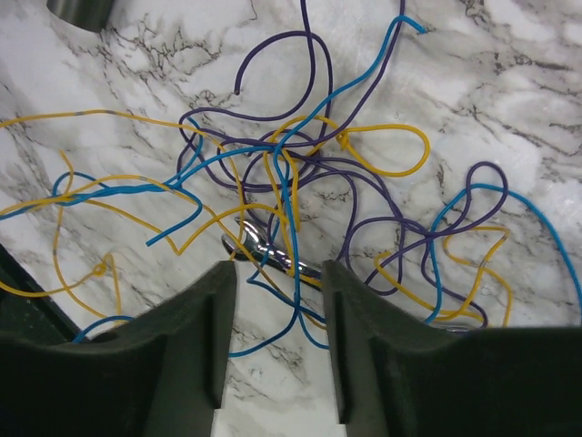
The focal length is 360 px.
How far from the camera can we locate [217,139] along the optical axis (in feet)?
0.655

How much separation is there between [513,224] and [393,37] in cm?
9.9

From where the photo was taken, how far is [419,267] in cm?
17.3

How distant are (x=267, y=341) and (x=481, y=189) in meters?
0.140

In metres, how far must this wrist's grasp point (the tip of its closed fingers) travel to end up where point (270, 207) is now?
0.053

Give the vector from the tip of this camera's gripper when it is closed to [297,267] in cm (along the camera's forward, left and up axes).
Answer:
(4.0, -0.8, -0.5)

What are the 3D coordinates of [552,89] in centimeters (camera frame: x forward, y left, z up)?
(14.3, -10.5, 5.3)

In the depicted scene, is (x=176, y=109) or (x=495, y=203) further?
(x=176, y=109)

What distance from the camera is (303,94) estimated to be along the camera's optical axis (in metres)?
0.179

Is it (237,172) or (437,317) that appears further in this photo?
(237,172)

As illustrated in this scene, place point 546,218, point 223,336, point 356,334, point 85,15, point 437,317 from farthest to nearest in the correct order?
point 85,15
point 437,317
point 546,218
point 223,336
point 356,334

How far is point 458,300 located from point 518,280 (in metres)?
0.027

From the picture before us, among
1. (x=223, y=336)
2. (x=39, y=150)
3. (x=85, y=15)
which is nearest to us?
(x=223, y=336)

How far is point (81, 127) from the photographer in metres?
0.234

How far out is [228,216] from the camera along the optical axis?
20.5 cm

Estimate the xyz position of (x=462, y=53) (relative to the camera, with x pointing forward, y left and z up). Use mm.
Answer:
(152, -72, 72)

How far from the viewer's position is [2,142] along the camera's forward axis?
264mm

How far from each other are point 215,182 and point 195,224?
0.029m

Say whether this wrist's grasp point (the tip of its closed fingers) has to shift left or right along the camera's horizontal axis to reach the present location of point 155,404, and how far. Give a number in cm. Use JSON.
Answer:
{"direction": "left", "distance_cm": 2.0}

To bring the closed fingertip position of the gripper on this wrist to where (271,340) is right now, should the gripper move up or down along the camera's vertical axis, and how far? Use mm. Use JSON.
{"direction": "down", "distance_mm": 51}

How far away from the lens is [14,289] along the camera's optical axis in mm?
280

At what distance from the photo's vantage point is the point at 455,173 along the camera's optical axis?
0.160 metres

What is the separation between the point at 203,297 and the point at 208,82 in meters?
0.138

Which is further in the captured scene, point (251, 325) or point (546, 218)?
point (251, 325)

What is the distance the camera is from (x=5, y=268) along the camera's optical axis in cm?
29.1

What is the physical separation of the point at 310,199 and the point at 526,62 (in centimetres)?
11.0

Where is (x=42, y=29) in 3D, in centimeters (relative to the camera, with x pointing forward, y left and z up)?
(23.2, 16.5, 12.5)
